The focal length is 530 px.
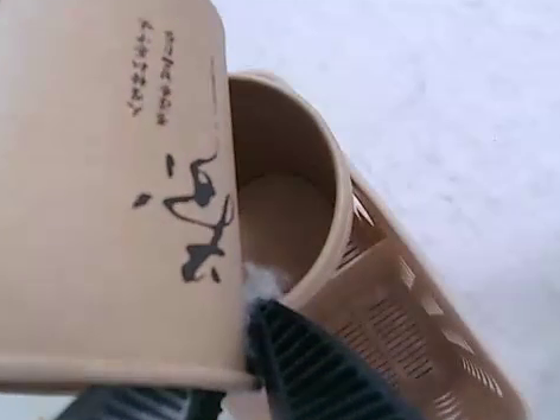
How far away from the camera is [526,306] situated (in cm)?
29.1

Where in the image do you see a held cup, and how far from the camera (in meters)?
(83, 160), 0.101 meters

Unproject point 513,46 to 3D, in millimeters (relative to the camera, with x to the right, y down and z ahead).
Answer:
(137, -96, 317)

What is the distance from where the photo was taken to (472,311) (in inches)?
11.67

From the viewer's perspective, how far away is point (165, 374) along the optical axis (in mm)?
94

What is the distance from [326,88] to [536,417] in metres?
0.22

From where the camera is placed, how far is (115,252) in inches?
3.80

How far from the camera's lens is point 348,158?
331 mm

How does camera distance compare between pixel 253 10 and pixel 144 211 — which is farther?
pixel 253 10

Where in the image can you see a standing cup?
[280,202]

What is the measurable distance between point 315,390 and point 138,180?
0.05 metres

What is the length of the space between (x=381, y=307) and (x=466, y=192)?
82 mm

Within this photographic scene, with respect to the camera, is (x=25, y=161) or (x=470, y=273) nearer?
(x=25, y=161)

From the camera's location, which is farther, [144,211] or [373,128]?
[373,128]

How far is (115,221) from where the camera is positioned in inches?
3.89

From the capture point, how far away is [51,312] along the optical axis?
88 millimetres

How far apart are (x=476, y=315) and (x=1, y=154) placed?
26.2cm

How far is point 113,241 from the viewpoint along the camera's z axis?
9.7 cm

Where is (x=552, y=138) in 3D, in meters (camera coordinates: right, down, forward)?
(0.152, -0.040, 0.302)
